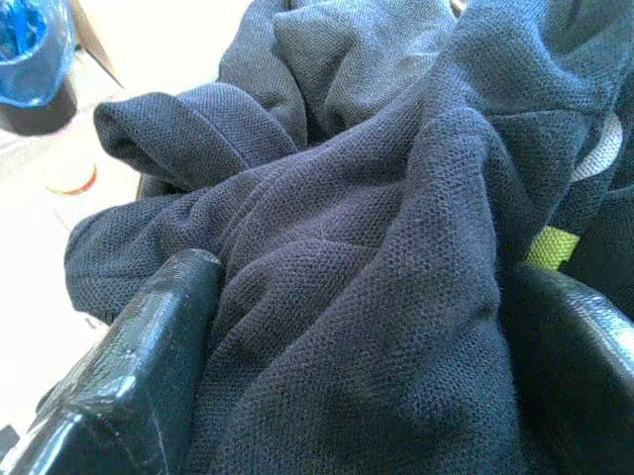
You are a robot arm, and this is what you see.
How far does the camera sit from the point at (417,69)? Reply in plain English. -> 4.6 in from the camera.
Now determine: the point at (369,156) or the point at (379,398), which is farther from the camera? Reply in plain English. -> That's the point at (369,156).
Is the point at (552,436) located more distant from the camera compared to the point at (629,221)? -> No.
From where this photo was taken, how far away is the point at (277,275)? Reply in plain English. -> 3.0 in from the camera.
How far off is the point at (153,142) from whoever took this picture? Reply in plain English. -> 4.4 in from the camera.
